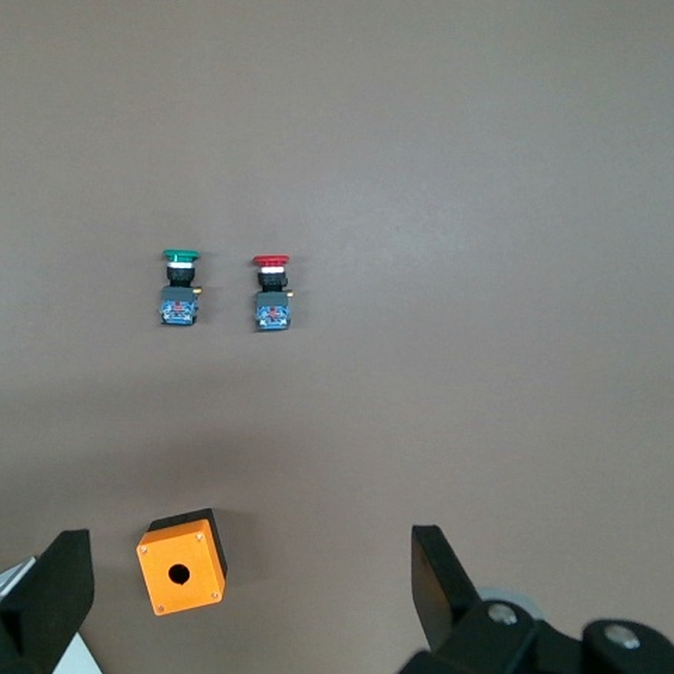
the orange box at (180, 551) depth along approach from fingertips: 37.1 cm
up-down alignment to the orange box at (180, 551), tool frame: 20.1 cm down
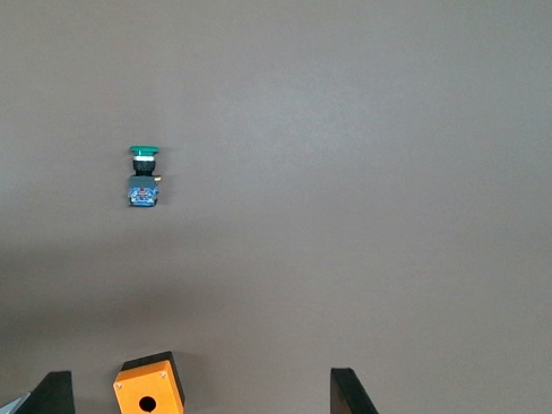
the orange box at (149, 391) depth along approach from fingertips: 38.0 cm
up-down alignment to the orange box at (149, 391), tool frame: 21.1 cm down
